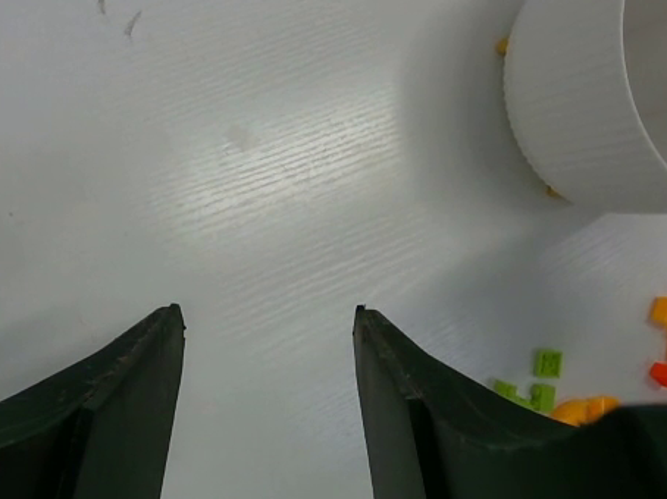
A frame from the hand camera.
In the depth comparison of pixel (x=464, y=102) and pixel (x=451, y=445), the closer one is pixel (x=451, y=445).
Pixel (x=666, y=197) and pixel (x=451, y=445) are 0.256 meters apart.
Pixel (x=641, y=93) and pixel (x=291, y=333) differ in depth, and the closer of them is pixel (x=291, y=333).
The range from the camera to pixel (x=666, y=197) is 0.274 meters.
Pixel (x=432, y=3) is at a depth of 0.317 meters.
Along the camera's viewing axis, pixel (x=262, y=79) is 0.280 meters out.
